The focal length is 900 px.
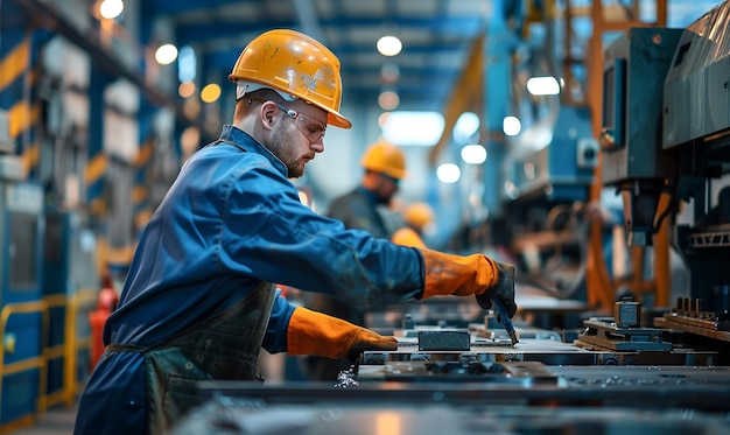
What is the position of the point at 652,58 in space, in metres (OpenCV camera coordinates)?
(0.95, -0.52, 2.96)

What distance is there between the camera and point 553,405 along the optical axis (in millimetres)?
1745

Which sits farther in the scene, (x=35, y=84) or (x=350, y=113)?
(x=350, y=113)

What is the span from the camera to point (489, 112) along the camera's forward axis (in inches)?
375

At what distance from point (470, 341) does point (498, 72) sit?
23.9 feet

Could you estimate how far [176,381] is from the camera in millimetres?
2252

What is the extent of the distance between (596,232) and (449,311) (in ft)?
3.57

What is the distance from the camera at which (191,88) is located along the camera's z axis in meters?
14.6

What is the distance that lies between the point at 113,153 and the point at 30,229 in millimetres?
3486

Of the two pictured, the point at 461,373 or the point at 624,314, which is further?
the point at 624,314

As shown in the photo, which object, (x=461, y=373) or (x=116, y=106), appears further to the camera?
(x=116, y=106)

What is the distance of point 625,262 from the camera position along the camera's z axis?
717cm

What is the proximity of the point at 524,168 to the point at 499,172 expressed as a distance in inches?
84.9

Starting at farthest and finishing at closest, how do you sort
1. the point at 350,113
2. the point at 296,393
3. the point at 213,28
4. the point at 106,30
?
the point at 350,113 → the point at 213,28 → the point at 106,30 → the point at 296,393

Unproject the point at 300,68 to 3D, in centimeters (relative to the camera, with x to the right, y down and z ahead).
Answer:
(-18, -42, 255)

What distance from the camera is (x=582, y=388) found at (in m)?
1.71

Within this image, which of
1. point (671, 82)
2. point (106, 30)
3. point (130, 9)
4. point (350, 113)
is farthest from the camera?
point (350, 113)

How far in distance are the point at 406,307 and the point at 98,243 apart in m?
4.79

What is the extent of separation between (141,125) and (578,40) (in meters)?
6.18

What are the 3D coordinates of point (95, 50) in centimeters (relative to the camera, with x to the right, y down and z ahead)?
(-258, -160, 860)

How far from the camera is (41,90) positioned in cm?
773

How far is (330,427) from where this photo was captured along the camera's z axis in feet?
4.64

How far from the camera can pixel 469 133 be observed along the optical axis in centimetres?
1419
